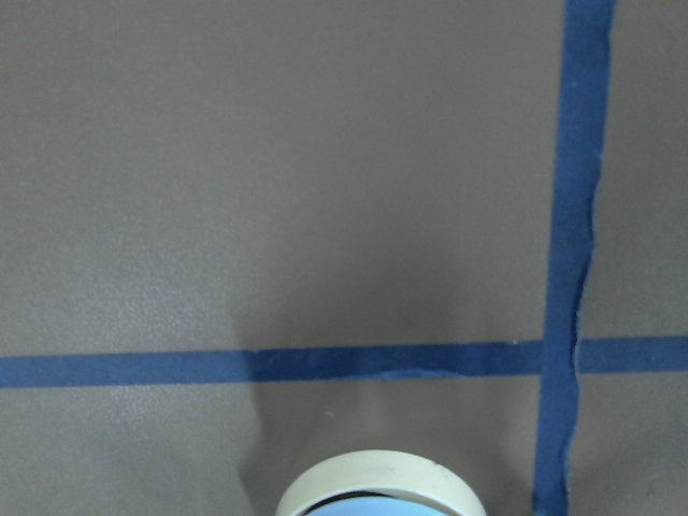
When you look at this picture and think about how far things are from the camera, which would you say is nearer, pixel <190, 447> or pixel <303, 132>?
pixel <303, 132>
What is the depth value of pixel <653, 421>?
5.9 in
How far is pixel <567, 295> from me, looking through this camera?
5.3 in
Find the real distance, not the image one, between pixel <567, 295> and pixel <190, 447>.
4.8 in
